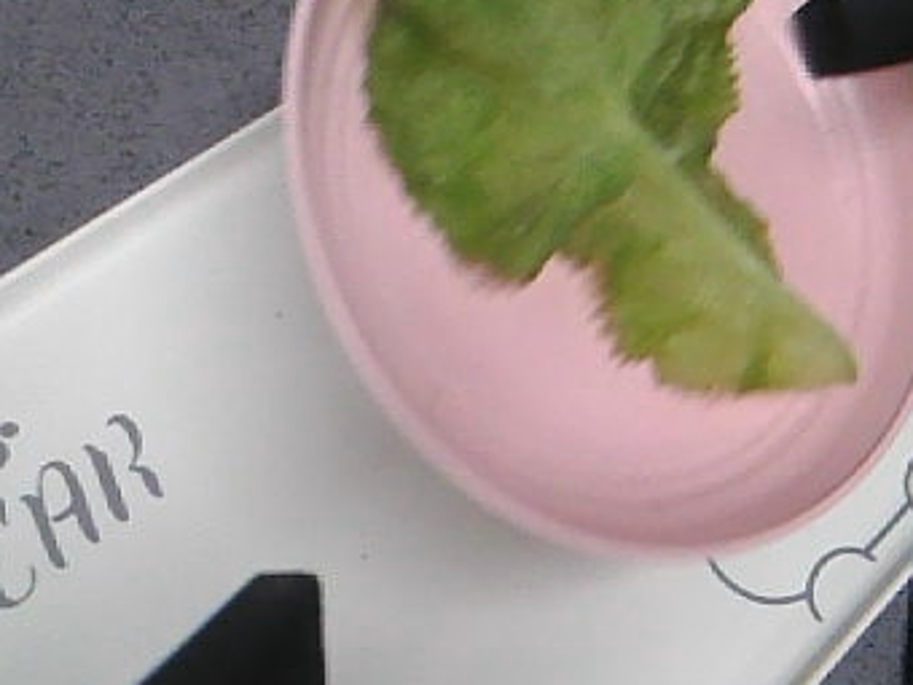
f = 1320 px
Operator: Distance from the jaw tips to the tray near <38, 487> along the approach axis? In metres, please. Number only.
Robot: 0.26
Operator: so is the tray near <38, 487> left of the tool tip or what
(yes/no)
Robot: yes
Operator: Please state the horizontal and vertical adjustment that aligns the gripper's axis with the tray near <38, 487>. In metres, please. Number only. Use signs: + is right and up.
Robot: -0.17, -0.13
